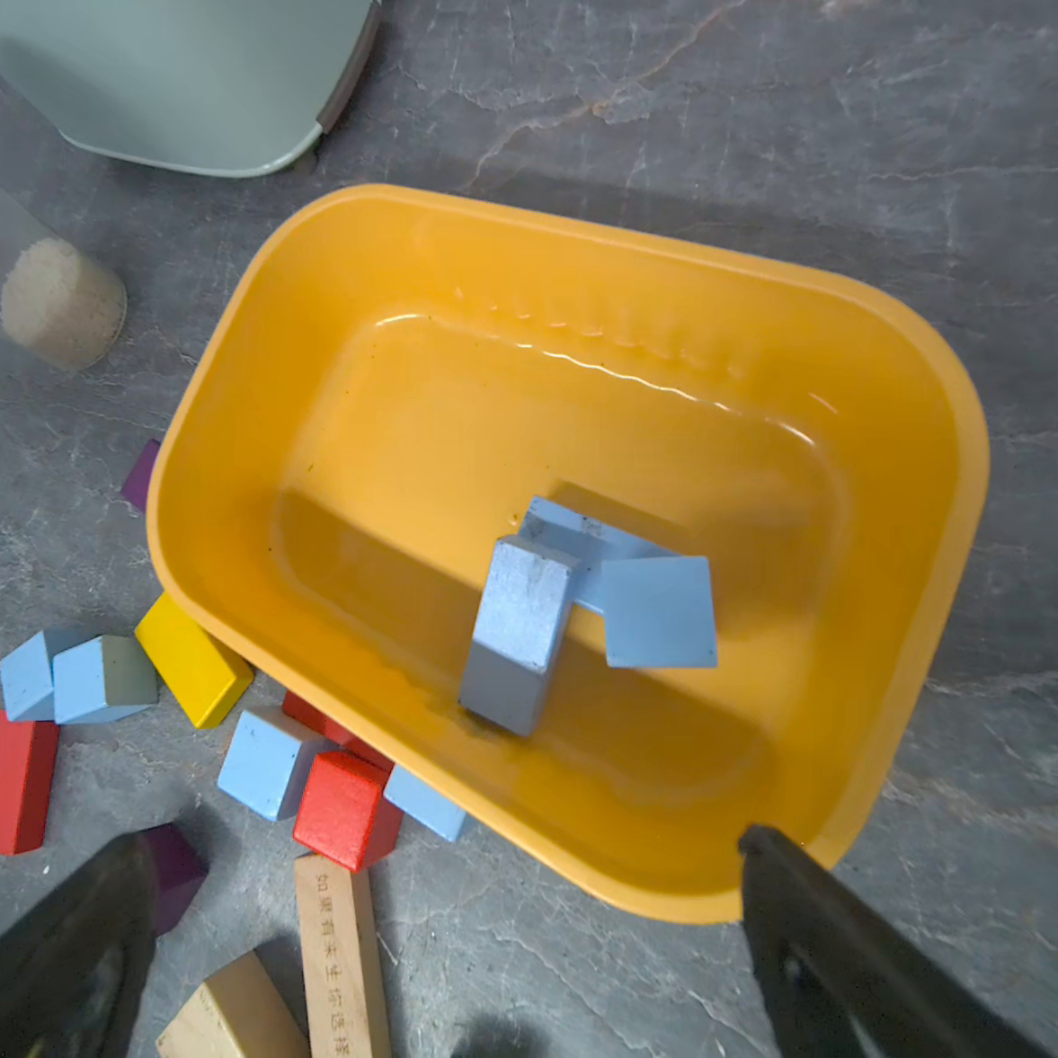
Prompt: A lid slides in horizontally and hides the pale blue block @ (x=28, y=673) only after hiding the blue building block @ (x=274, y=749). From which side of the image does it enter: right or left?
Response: right

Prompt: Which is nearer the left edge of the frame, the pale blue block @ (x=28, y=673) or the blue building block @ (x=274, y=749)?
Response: the pale blue block

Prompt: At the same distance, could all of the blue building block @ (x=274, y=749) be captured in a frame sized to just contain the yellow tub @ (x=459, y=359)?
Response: yes

